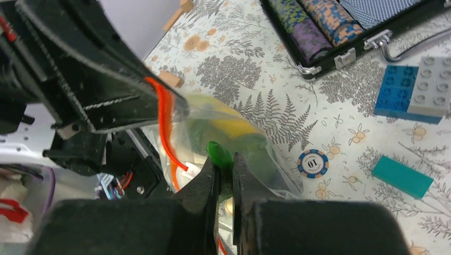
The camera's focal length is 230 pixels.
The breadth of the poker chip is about 0.039 meters.
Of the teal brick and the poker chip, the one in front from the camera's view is the teal brick.
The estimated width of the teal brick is 0.026 meters.
